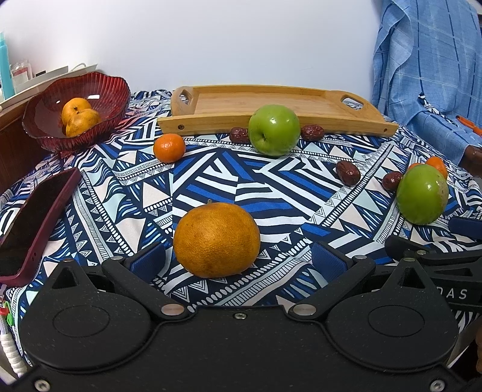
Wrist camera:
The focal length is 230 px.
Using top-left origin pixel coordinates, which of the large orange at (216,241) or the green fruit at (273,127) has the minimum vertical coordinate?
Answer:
the green fruit
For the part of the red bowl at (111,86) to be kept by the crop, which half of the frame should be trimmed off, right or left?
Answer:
right
